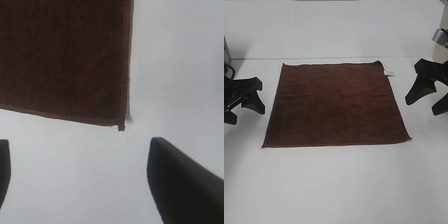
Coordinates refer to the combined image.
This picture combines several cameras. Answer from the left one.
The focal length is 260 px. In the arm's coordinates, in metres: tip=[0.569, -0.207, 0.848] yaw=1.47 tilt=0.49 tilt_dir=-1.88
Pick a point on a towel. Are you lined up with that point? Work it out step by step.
Towel: pixel (21, 36)
Where the gripper would land: (132, 100)
Offset right in the image ≈ -0.110 m
Offset up in the image ≈ 0.045 m
Image right, in the arm's axes = (cos(yaw), sin(yaw)) = (cos(1.47), sin(1.47)) = (0.101, 0.995)
Image up, in the arm's axes = (-sin(yaw), cos(yaw)) = (-0.995, 0.101)
Move = offset right * image right + offset up * image up = -0.110 * (0.101, 0.995) + 0.045 * (-0.995, 0.101) = (-0.056, -0.105) m
Target = tip + move = (0.569, -0.207) + (-0.056, -0.105) = (0.513, -0.312) m
Length of the move = sqrt((-0.056)^2 + (-0.105)^2) = 0.119 m
Lined up (within 0.02 m)? 0.119 >= 0.02, so no
